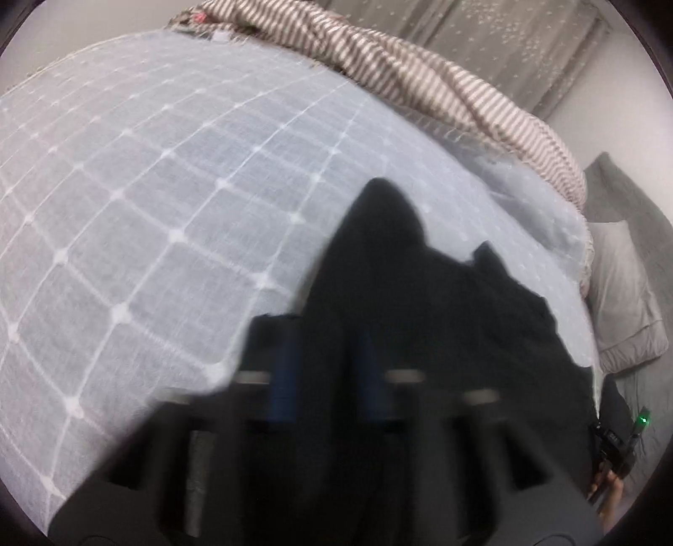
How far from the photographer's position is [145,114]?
0.217 m

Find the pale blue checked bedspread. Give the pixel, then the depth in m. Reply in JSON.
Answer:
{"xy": [147, 210], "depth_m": 0.162}

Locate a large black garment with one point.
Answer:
(421, 294)

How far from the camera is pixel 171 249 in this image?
15.7cm

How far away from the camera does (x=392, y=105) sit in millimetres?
538

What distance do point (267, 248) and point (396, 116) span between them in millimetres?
548

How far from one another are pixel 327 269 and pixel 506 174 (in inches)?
23.55

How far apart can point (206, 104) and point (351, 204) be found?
0.803 feet

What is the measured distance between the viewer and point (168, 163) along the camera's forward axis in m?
0.195

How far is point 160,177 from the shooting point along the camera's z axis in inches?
7.19

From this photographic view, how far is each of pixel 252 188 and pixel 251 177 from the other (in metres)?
0.016

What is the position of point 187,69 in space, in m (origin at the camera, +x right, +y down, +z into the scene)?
(-0.253, -0.363, 0.318)

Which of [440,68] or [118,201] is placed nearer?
[118,201]

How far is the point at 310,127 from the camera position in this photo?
333mm

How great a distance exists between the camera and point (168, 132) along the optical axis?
0.216 meters

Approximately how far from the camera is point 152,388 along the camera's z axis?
4.23 inches

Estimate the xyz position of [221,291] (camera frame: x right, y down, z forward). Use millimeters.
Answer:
(-68, 15, 158)

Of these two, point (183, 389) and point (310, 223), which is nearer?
point (183, 389)

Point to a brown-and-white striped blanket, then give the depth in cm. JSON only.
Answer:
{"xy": [421, 72], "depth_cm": 48.0}

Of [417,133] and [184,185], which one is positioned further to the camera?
[417,133]
